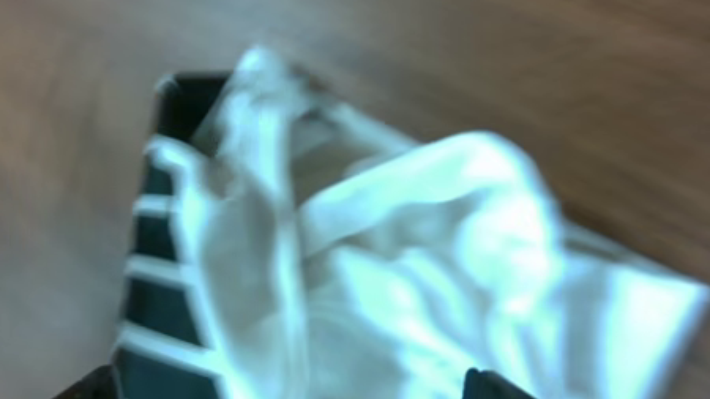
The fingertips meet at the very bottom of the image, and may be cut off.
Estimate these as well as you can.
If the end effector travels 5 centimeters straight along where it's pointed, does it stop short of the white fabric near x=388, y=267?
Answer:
yep
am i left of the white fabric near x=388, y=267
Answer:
yep
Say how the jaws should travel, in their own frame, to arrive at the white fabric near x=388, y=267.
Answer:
right 3.2 centimeters, down 3.4 centimeters, forward 10.0 centimeters
